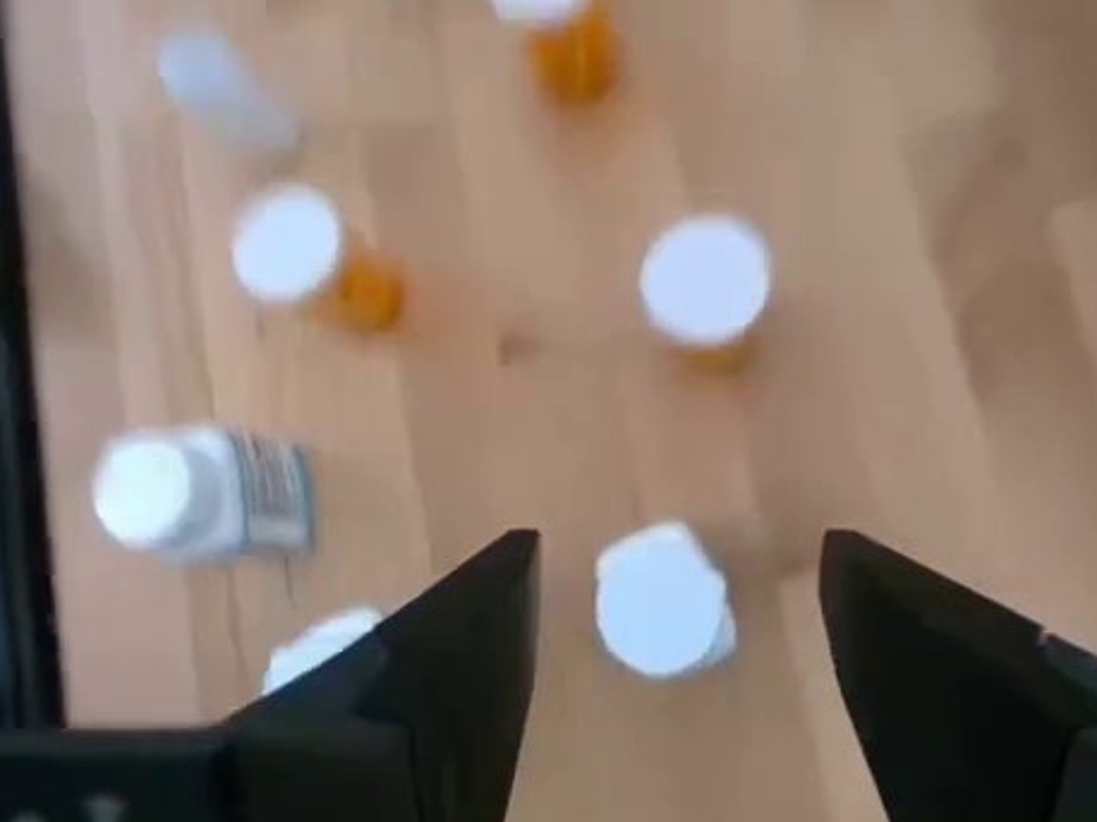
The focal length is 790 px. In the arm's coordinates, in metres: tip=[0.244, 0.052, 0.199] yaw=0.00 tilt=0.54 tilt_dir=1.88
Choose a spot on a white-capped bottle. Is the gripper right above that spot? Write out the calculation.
White-capped bottle: at (664, 597)
Spot straight below the gripper: (728, 559)
Gap right in the image ~ -0.016 m
Gap up in the image ~ -0.011 m
Image right, in the arm's axes = (cos(yaw), sin(yaw)) = (cos(0.00), sin(0.00)) = (1.000, 0.000)
Image up, in the arm's axes = (-sin(yaw), cos(yaw)) = (0.000, 1.000)
Move = gap right * image right + gap up * image up = -0.016 * (1.000, 0.000) + (-0.011) * (0.000, 1.000) = (-0.016, -0.011) m
New position = tip + move = (0.244, 0.052) + (-0.016, -0.011) = (0.228, 0.041) m
Length of the move = sqrt((-0.016)**2 + (-0.011)**2) = 0.019 m
Lined up (within 0.02 m)? 0.019 < 0.02, so yes
